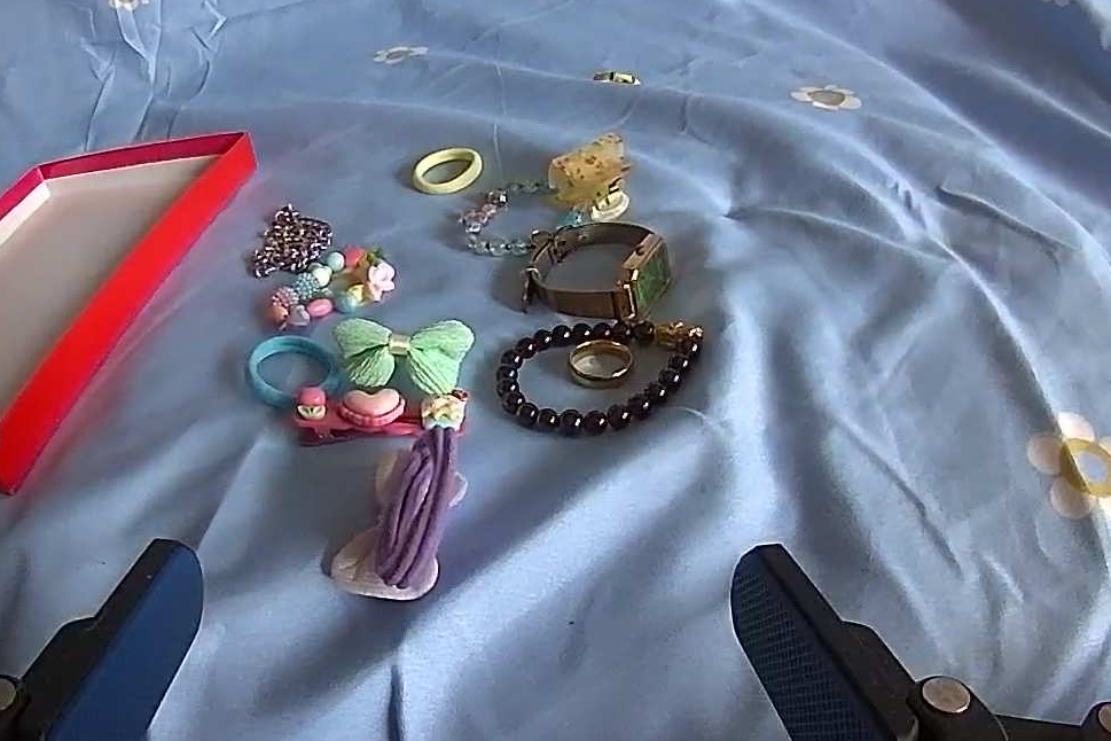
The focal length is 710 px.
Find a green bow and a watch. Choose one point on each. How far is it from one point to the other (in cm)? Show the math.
Green bow: at (437, 348), depth: about 23.2 cm
Watch: at (641, 281), depth: about 25.8 cm
Offset in the image plane: about 7.9 cm
Depth offset = 25.8 - 23.2 = 2.6 cm
Straight-line distance = sqrt(offset in the image plane^2 + depth offset^2) = sqrt(7.9^2 + 2.6^2) = 8.3 cm
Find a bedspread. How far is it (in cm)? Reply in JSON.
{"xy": [1030, 374], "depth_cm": 18.9}
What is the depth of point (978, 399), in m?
0.19
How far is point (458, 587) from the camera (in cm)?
17.8
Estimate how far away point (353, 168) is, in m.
0.41
